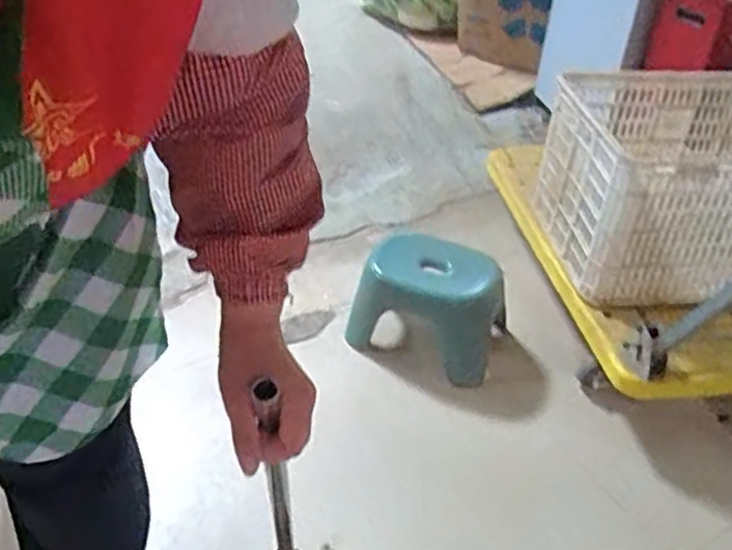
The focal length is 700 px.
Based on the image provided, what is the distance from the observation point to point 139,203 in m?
0.582

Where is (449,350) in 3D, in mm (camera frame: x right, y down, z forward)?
(179, 161, 1503)

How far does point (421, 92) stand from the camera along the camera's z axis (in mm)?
2469

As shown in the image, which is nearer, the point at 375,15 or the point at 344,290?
the point at 344,290

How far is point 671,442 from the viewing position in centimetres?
136.8

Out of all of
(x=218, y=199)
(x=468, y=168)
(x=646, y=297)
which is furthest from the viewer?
(x=468, y=168)

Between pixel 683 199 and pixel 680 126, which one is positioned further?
pixel 680 126

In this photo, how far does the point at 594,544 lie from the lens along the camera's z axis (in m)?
1.195

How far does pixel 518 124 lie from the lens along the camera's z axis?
236.3 centimetres

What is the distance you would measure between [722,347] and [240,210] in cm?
111.3

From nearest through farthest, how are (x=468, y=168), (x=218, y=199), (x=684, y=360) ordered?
1. (x=218, y=199)
2. (x=684, y=360)
3. (x=468, y=168)

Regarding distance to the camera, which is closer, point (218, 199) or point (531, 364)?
point (218, 199)

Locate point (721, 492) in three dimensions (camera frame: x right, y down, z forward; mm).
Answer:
(647, 396, 1279)

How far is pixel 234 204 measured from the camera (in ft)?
1.643

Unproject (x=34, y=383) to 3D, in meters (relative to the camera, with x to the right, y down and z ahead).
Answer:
(-0.288, 0.094, 0.609)

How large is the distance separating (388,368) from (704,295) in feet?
2.187

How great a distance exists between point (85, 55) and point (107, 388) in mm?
446

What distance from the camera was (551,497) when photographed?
1.276 meters

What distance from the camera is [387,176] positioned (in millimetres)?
2091

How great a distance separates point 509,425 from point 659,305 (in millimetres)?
378

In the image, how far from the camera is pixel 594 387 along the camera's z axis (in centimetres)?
139.5

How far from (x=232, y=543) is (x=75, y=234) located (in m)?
0.761

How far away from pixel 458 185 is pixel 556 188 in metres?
0.629
